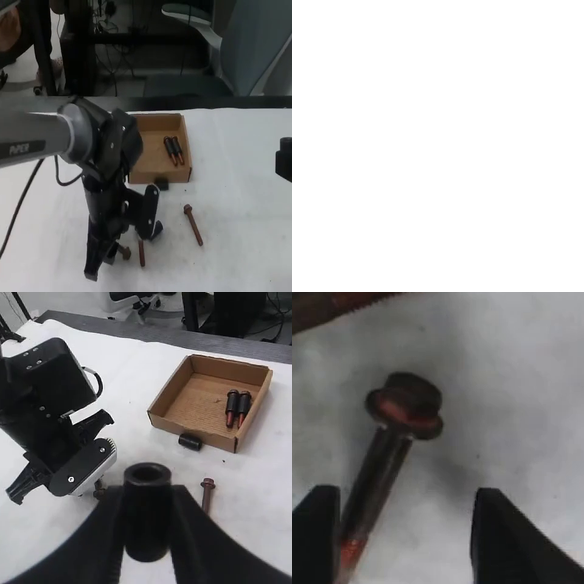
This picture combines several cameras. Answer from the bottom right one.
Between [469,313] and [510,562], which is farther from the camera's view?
[469,313]

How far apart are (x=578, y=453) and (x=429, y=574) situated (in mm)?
58

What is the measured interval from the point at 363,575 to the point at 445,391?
6.5 centimetres

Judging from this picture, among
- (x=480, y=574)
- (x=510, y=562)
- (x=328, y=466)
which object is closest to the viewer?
(x=510, y=562)

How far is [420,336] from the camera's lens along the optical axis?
4.65 inches

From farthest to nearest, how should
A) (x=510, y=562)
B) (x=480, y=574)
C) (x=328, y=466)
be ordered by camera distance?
(x=328, y=466)
(x=480, y=574)
(x=510, y=562)

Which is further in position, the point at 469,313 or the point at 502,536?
the point at 469,313

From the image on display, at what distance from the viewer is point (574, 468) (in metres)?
0.134

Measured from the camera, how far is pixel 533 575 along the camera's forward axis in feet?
0.265

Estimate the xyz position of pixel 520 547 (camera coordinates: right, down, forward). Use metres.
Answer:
(0.015, 0.020, 0.090)

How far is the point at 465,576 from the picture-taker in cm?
14.9

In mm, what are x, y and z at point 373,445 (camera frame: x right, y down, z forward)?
(-17, 2, 120)

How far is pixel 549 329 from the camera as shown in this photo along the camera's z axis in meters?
0.118

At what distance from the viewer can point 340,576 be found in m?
0.136

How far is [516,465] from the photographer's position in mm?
133

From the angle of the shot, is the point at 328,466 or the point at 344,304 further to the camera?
the point at 328,466

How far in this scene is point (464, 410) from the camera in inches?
4.98

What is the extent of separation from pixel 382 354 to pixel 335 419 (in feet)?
0.075

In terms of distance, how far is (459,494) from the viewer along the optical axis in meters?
0.137

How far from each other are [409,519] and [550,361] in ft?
0.200

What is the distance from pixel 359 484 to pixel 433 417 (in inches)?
1.14

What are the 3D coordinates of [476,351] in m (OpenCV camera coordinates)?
(0.010, -0.022, 0.120)

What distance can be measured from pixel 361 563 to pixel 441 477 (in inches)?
1.51
